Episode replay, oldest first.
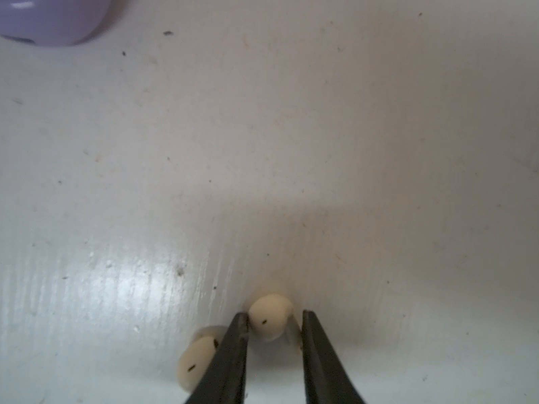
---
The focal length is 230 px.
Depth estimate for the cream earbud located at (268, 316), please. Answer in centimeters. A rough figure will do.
10 centimetres
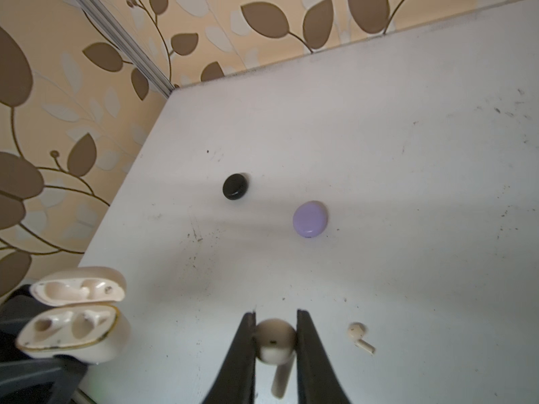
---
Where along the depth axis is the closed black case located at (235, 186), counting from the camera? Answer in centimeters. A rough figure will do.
42 centimetres
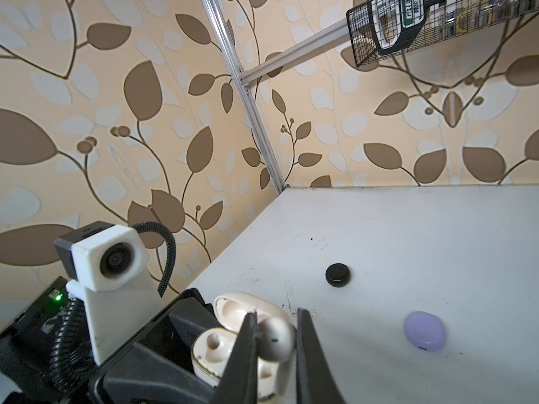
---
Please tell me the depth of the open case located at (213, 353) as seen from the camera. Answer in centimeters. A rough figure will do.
13 centimetres
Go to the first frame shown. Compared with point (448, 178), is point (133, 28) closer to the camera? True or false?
true
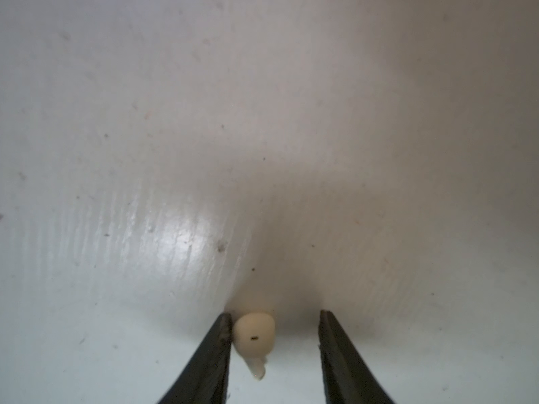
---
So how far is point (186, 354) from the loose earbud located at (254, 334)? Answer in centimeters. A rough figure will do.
3 centimetres
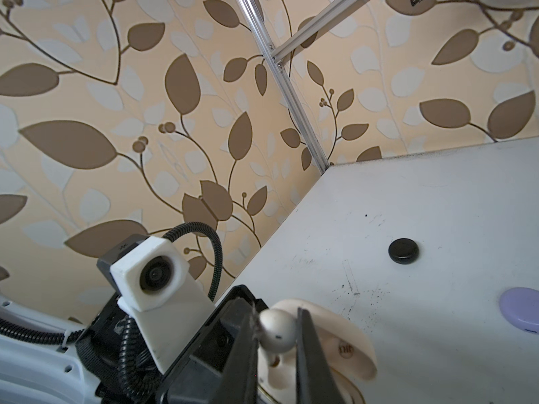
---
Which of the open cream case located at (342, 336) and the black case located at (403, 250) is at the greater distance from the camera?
the black case
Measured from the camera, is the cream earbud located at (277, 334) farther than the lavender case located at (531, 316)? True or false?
false
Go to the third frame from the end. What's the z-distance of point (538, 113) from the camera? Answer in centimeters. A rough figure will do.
42 centimetres
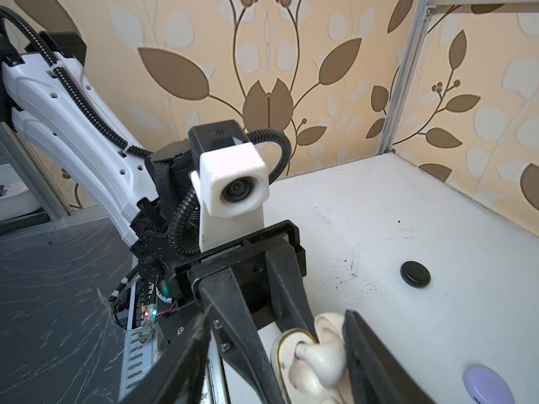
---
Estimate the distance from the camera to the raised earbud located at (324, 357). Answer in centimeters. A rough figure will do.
9 centimetres
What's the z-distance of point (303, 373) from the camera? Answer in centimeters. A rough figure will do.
10 centimetres
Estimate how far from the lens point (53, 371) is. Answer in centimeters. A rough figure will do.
33 centimetres
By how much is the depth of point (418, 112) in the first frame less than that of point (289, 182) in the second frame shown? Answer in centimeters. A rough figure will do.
30 centimetres
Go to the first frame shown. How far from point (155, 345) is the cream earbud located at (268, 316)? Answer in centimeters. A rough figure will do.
5 centimetres
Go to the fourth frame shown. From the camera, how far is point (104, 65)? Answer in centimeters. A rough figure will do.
7 centimetres
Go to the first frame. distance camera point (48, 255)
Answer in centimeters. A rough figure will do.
9 centimetres
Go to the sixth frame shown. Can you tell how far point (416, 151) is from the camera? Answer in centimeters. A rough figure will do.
76 centimetres
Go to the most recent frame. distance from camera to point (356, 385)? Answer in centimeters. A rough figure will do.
7 centimetres
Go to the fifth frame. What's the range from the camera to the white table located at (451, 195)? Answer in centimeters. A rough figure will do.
45 centimetres
